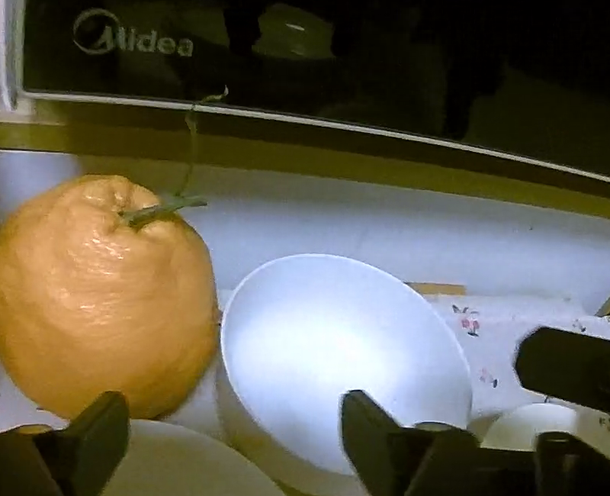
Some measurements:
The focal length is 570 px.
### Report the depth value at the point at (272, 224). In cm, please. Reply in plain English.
Approximately 29.6 cm.

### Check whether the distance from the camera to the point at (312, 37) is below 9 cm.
Nope

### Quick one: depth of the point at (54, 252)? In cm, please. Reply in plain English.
Its depth is about 17.2 cm.

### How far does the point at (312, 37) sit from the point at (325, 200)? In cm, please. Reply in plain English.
12.4 cm

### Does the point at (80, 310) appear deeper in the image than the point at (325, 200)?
Nope

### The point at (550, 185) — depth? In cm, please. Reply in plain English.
Depth: 33.1 cm.

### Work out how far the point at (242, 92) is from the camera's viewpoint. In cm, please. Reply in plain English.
Roughly 19.0 cm.

